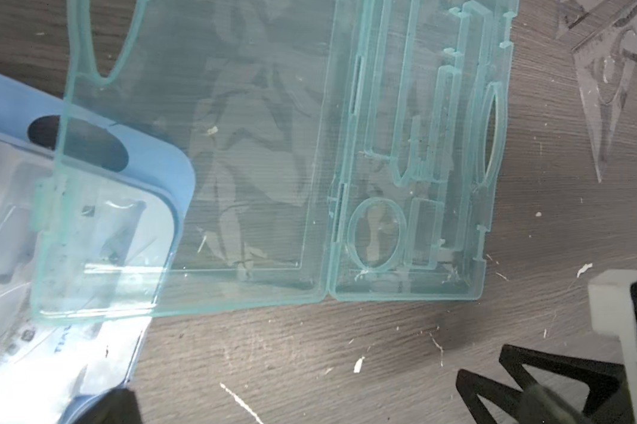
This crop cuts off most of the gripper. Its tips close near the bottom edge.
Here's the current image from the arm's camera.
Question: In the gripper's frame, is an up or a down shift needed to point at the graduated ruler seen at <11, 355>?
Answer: down

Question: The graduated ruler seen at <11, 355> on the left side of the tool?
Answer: yes

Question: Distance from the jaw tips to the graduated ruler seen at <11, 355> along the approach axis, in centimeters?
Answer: about 5 centimeters

